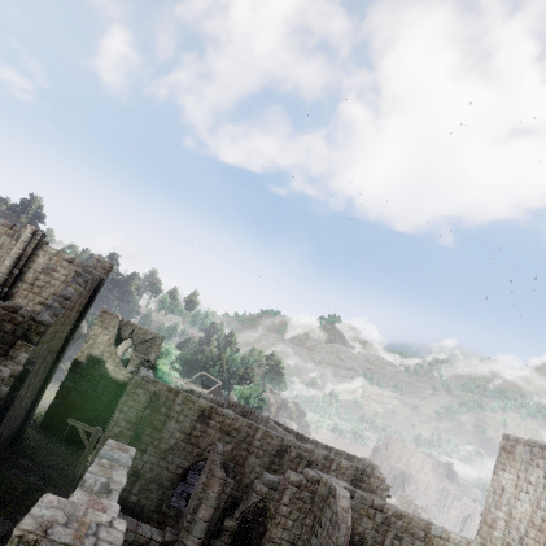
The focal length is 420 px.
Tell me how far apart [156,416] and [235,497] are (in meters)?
6.29

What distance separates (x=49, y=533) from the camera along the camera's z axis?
490 centimetres

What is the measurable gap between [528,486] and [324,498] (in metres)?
10.9

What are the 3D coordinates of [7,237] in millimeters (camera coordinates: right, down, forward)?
(-17836, -2257, 26951)

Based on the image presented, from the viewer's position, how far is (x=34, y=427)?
32.1 m

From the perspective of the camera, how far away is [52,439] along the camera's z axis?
3058 centimetres

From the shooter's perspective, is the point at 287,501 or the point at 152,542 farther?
the point at 287,501

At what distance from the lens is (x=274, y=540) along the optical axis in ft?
62.6

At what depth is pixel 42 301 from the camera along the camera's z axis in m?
27.1

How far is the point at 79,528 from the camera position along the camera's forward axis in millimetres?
5328

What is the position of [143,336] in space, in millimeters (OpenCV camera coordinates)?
(-13077, 6491, 40738)

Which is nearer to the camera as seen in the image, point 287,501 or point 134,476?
point 287,501

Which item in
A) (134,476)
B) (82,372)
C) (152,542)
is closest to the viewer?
(152,542)

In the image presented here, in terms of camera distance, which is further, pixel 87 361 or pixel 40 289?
pixel 87 361

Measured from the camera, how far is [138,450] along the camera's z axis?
2152 cm

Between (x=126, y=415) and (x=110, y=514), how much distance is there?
1659cm

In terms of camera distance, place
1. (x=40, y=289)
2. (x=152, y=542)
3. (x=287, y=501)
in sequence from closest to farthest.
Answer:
(x=152, y=542), (x=287, y=501), (x=40, y=289)

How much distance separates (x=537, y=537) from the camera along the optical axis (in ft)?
65.8

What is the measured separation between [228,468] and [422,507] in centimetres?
2885

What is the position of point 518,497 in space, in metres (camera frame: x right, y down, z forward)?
(12.68, 11.75, 21.93)

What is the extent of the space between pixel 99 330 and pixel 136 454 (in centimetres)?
1589

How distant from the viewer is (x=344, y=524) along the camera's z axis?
17.6 meters

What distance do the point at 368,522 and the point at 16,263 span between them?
25.9 m
